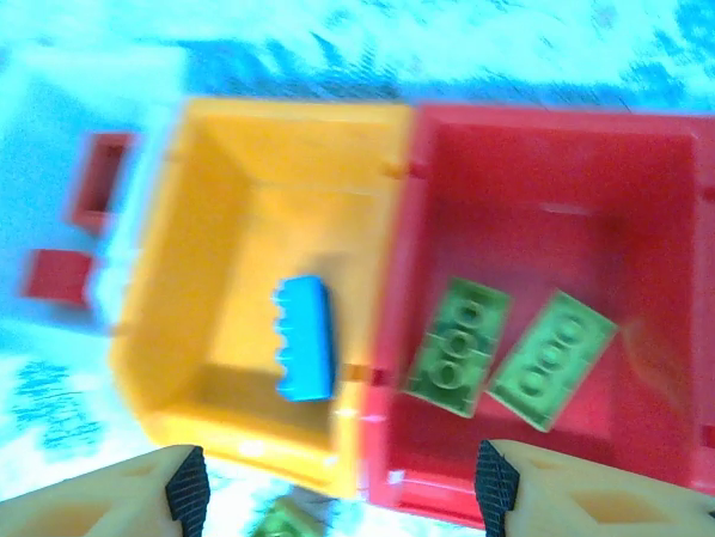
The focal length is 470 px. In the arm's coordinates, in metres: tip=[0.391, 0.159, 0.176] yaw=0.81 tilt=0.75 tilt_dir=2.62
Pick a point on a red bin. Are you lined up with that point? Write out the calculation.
Red bin: at (524, 157)
Going straight down, the gripper lands at: (395, 444)
Error right in the picture ≈ 0.067 m
Error up in the picture ≈ 0.127 m
Picture right, in the arm's axes = (cos(yaw), sin(yaw)) = (cos(0.81), sin(0.81)) = (0.689, 0.724)
Picture up, in the arm's axes = (-sin(yaw), cos(yaw)) = (-0.724, 0.689)
Move = error right × picture right + error up × picture up = 0.067 × (0.689, 0.724) + 0.127 × (-0.724, 0.689) = (-0.046, 0.136) m
Goal = tip + move = (0.391, 0.159) + (-0.046, 0.136) = (0.345, 0.295) m
Length of the move = √((-0.046)² + 0.136²) = 0.144 m
Lined up (within 0.02 m)? 0.144 ≥ 0.02, so no
